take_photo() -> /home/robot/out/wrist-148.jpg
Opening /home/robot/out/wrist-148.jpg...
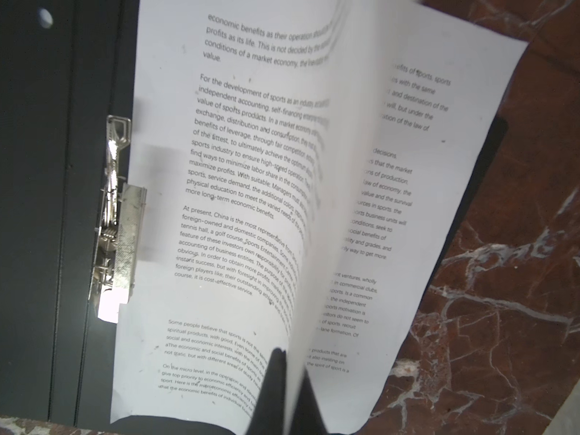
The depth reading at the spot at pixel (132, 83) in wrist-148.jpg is 13.4 cm.
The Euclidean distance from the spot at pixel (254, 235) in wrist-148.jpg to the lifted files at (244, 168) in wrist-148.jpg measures 4.1 cm.
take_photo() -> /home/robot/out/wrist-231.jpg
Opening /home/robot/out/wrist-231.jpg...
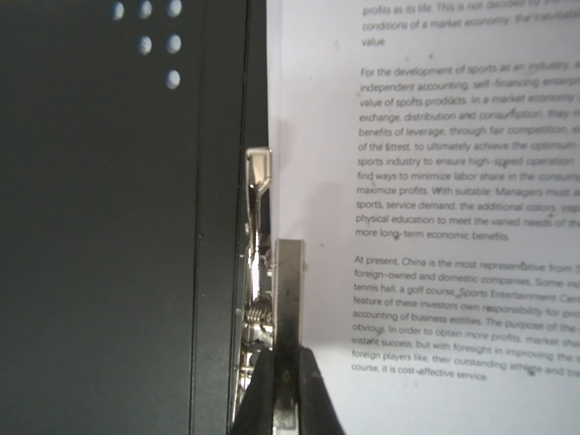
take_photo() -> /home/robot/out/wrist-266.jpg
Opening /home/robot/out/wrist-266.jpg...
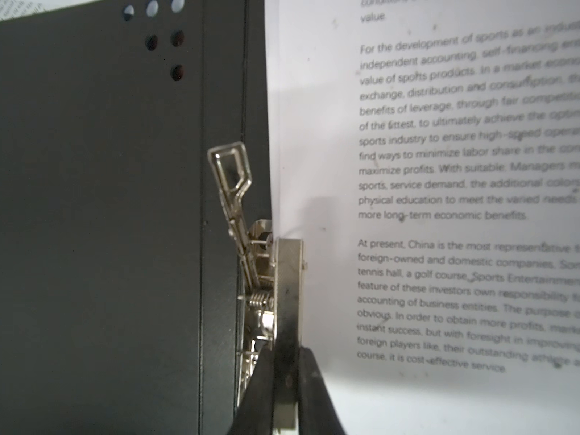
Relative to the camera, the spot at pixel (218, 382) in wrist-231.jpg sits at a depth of 12.0 cm.
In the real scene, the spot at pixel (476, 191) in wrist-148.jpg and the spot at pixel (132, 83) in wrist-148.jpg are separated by 22.5 cm, point to point.
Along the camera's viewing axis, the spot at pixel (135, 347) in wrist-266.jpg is 13.4 cm out.
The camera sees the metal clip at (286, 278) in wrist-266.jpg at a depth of 8.6 cm.
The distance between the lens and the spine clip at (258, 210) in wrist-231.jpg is 10.9 cm.
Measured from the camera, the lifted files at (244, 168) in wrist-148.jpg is 15.2 cm away.
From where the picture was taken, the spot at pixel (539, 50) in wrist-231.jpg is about 9.7 cm away.
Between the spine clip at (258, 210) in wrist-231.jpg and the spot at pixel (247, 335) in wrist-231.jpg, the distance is 5.5 cm.
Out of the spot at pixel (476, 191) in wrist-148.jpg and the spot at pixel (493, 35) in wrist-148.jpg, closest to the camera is the spot at pixel (493, 35) in wrist-148.jpg.
